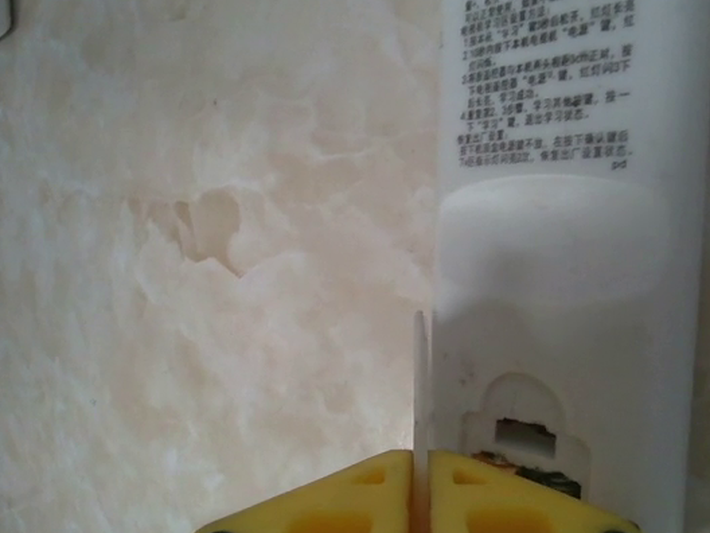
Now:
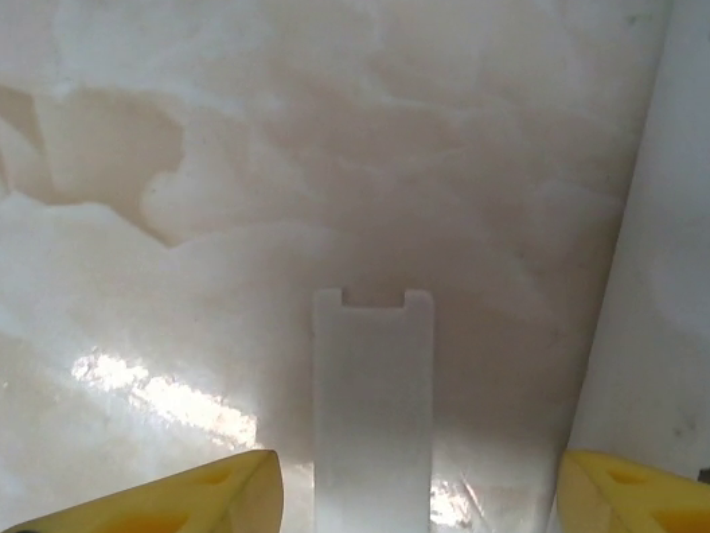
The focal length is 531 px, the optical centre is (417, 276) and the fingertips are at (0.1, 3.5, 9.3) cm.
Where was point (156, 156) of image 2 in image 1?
[231, 224]
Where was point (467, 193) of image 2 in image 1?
[370, 210]
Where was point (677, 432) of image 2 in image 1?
[462, 382]
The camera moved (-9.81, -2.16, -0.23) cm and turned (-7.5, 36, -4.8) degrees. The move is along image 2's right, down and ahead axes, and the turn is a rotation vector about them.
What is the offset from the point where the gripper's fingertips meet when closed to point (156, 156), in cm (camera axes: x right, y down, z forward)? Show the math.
Match in image 1: (231, 224)
Lens distortion: small
Corrected for the turn = (231, 224) rotated by (7.5, -36, 4.8) degrees = (-356, 42)
Disparity in x = -356 - 156 = -512 px
Pixels from centre = -356 - 417 = -773 px
Depth = (focal length · move right - pixels from centre · move ahead) / disparity = (531 · (-9.81) - (-773) · (-0.23)) / (-512) = (-5209.11 - 177.79) / (-512) = -5386.9 / (-512) = 10.5 cm
Right of the camera = (x - centre x) · depth / focal length = (156 - 417) · 10.5 / 531 = -5.2 cm
Down from the camera = (y - centre y) · depth / focal length = (156 - 276) · 10.5 / 531 = -2.4 cm
Offset = (right, down, depth) - fingertips = (-5.2, -2.4, 10.5) - (0.1, 3.5, 9.3) = (-5.3, -5.9, 1.2) cm
Would the fingertips close on that exact spot? no
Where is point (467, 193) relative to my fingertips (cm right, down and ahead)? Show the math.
Match in image 1: (370, 210)
Lens distortion: small
Corrected for the turn = (370, 210) rotated by (7.5, -36, 4.8) degrees = (-42, 79)
Disparity in x = -42 - 467 = -509 px
Pixels from centre = -42 - 417 = -459 px
Depth = (focal length · move right - pixels from centre · move ahead) / disparity = (531 · (-9.81) - (-459) · (-0.23)) / (-509) = (-5209.11 - 105.57) / (-509) = -5314.68 / (-509) = 10.4 cm
Right of the camera = (x - centre x) · depth / focal length = (467 - 417) · 10.4 / 531 = 1.0 cm
Down from the camera = (y - centre y) · depth / focal length = (193 - 276) · 10.4 / 531 = -1.6 cm
Offset = (right, down, depth) - fingertips = (1.0, -1.6, 10.4) - (0.1, 3.5, 9.3) = (0.9, -5.1, 1.1) cm
Would the fingertips close on that exact spot? no
